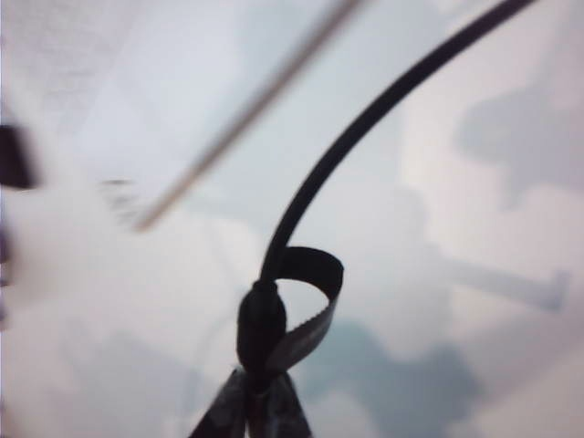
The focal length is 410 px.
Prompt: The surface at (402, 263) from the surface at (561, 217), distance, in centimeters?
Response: 6.9

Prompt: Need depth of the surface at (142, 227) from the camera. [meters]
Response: 0.308

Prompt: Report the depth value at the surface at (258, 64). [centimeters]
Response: 19.7

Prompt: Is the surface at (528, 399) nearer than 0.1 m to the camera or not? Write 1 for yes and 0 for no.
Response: 0

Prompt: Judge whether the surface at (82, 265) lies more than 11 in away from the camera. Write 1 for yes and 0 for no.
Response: 1

